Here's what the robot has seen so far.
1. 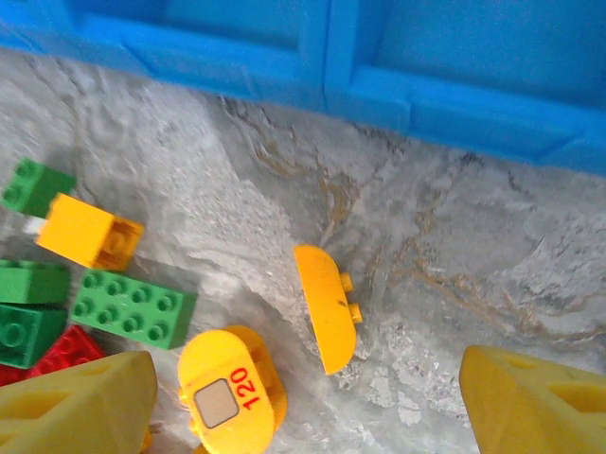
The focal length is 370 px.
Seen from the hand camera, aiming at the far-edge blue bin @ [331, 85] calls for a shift up.
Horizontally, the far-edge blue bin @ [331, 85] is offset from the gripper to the right.
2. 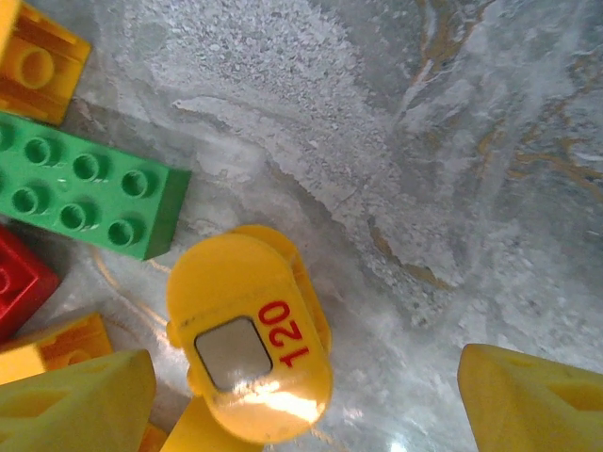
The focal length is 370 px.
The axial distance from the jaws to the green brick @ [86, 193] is 4.0 centimeters.
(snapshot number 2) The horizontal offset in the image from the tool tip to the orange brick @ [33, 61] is 8.5 centimeters to the left.
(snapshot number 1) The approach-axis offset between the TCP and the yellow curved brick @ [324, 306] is 7.5 centimeters.
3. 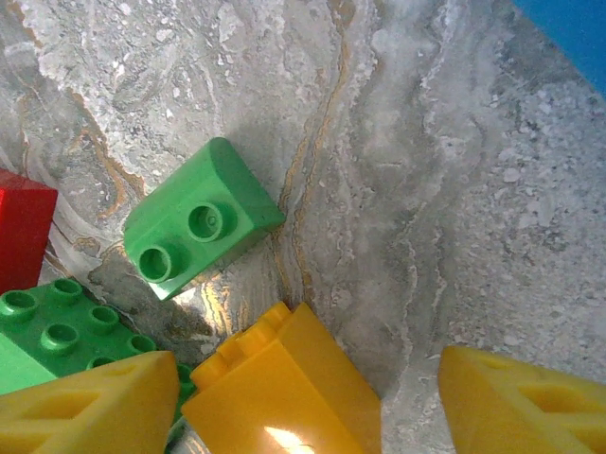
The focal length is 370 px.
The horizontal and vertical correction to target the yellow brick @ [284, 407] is 0.6 centimeters to the left and 0.1 centimeters down.
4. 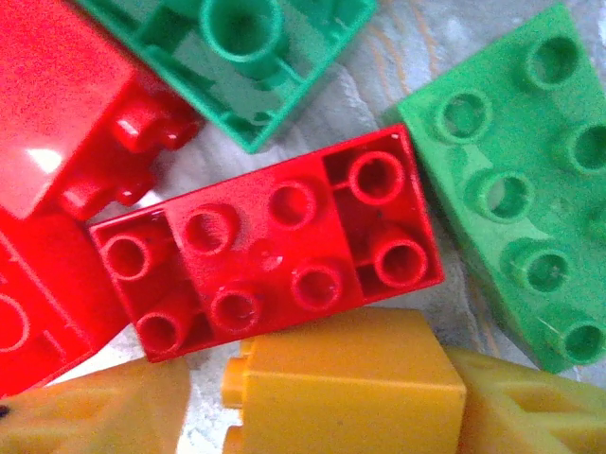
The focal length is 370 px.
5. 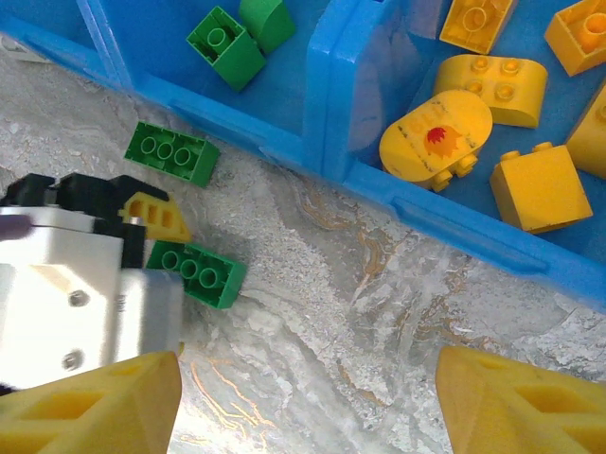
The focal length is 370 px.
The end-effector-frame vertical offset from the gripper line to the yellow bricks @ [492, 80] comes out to 5.8 centimeters up.
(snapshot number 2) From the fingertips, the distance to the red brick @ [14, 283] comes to 9.9 centimeters.
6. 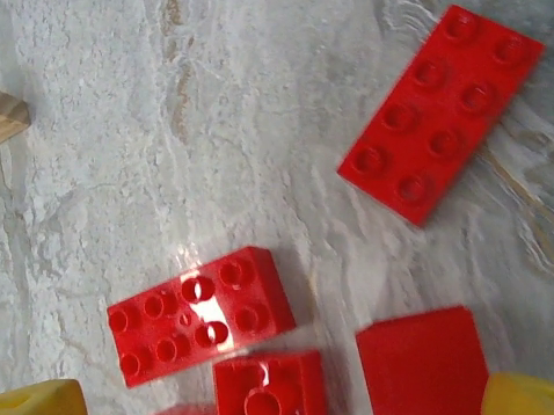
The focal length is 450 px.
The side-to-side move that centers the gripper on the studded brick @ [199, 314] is 2.9 centimeters to the left.
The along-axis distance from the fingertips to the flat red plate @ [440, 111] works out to 7.0 centimeters.
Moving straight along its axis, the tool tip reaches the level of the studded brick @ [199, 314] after 6.1 centimeters.
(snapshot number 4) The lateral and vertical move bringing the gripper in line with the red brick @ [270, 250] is 0.8 centimeters to the left and 3.7 centimeters up.
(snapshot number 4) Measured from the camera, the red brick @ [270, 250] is 7.1 centimeters away.
